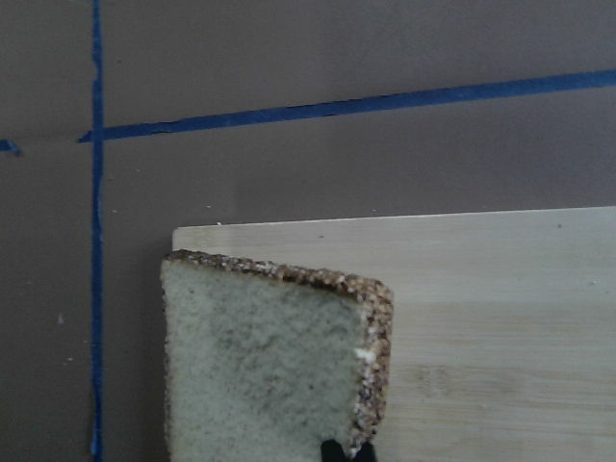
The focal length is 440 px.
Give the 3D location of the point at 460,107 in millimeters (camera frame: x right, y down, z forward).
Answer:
(102, -82, 300)

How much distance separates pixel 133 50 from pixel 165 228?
15.5 centimetres

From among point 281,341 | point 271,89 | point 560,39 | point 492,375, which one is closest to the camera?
point 281,341

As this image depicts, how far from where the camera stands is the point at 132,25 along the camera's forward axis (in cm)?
37.6

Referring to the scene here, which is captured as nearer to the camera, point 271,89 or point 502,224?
point 502,224

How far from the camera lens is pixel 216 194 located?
1.125ft

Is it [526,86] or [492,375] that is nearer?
[492,375]

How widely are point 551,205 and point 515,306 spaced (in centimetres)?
6.9

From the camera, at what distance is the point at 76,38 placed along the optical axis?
39.0cm

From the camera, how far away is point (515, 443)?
0.859 feet

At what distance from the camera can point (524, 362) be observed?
0.264 m

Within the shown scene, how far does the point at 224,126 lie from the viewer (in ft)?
1.128

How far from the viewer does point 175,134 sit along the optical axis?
13.97 inches

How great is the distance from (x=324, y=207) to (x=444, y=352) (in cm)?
12.5

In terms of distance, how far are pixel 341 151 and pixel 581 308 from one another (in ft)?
0.591

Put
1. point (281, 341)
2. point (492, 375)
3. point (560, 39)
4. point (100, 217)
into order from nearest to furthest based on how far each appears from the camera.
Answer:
1. point (281, 341)
2. point (492, 375)
3. point (560, 39)
4. point (100, 217)

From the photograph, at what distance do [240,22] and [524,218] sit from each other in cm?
25.4

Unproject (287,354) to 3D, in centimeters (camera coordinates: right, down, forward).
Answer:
(-0.9, 5.2, 18.6)

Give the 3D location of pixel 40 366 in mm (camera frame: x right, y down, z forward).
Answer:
(-223, 114, 369)

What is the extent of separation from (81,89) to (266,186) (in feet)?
0.639

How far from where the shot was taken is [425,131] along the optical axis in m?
0.305

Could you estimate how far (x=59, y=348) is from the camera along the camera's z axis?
36.6 cm

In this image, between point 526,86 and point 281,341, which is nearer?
point 281,341
